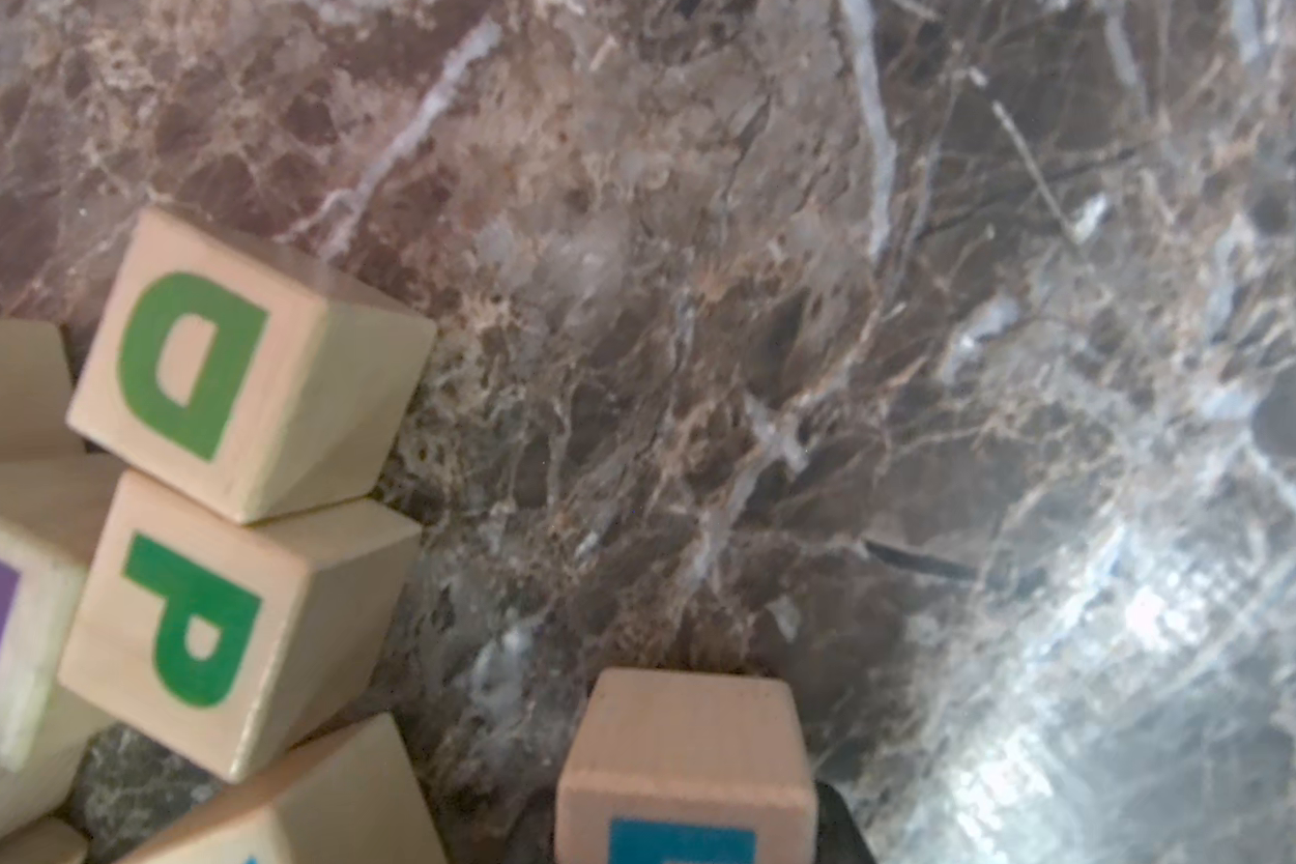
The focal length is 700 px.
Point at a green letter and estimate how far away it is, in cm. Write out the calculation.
Location: (179, 297)
Edge pixels: (154, 430), (212, 282)
Apparent size = √((212 − 154)² + (430 − 282)²) = 159 px
Real size ≈ 2.0 cm
Distance from the camera = focal length × real size / apparent size = 700 × 2.0 / 159 = 8.8 cm
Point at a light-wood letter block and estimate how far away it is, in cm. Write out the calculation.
Location: (683, 794)
Edge pixels: (555, 837), (814, 845)
Apparent size = √((814 − 555)² + (845 − 837)²) = 259 px
Real size ≈ 2.8 cm
Distance from the camera = focal length × real size / apparent size = 700 × 2.8 / 259 = 7.6 cm
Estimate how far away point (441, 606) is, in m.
0.12
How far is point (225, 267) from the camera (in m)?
0.09
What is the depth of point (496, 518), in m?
0.12
